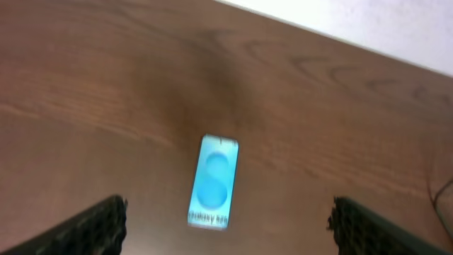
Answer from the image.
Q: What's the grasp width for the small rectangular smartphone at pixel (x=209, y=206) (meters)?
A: Maybe 0.067m.
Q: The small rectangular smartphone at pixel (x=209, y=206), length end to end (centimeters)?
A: Somewhere around 15.4cm.
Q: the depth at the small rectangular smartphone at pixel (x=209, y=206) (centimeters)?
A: I'd say 38.1cm.
